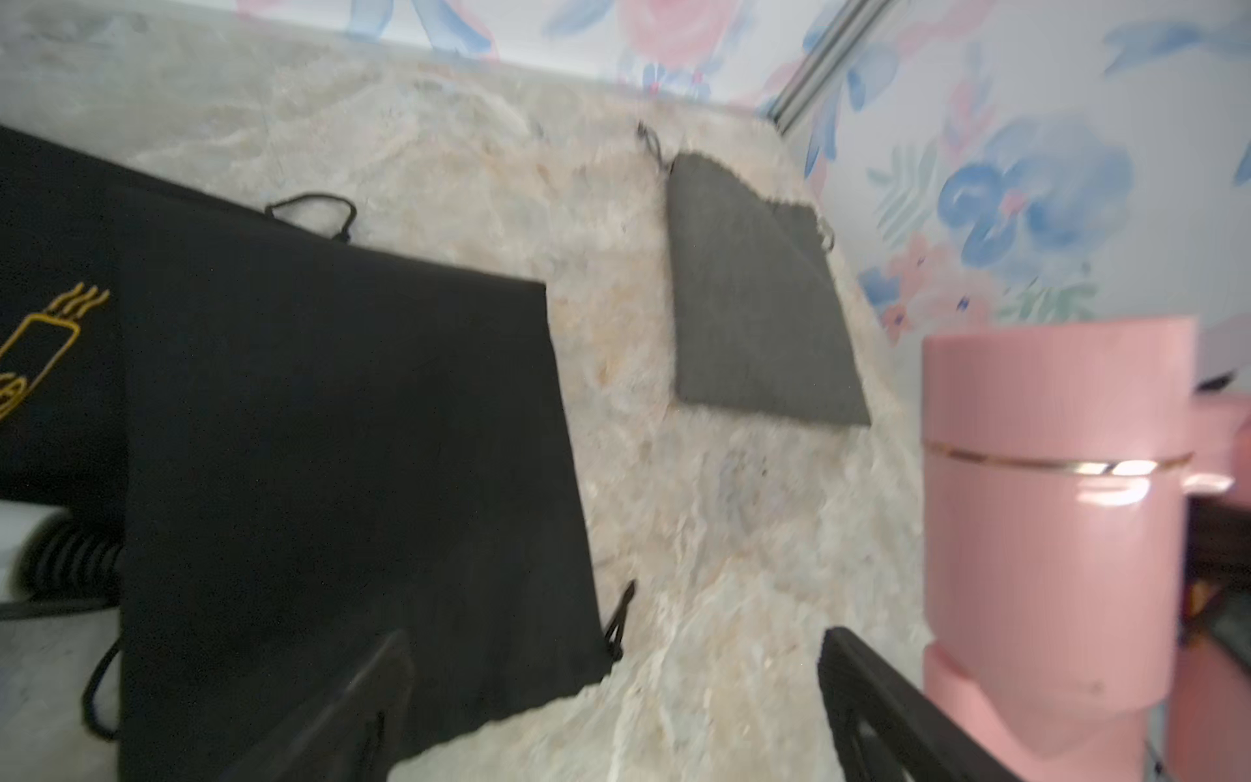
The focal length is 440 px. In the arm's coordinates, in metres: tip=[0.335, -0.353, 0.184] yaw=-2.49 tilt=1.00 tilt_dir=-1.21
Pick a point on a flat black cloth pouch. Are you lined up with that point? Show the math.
Flat black cloth pouch: at (340, 441)
Going straight down, the gripper lands at: (493, 639)
Offset right in the picture ~ -0.087 m
Offset up in the picture ~ 0.084 m
Picture right, in the arm's axes = (cos(yaw), sin(yaw)) = (cos(-2.49), sin(-2.49)) = (-0.795, -0.606)
Picture up, in the arm's axes = (-sin(yaw), cos(yaw)) = (0.606, -0.795)
Move = offset right * picture right + offset up * picture up = -0.087 * (-0.795, -0.606) + 0.084 * (0.606, -0.795) = (0.120, -0.014) m
Target = tip + move = (0.335, -0.353) + (0.120, -0.014) = (0.455, -0.367) m
Distance to move = sqrt(0.120**2 + (-0.014)**2) = 0.121 m
Lined up (within 0.02 m)? 0.121 >= 0.02, so no
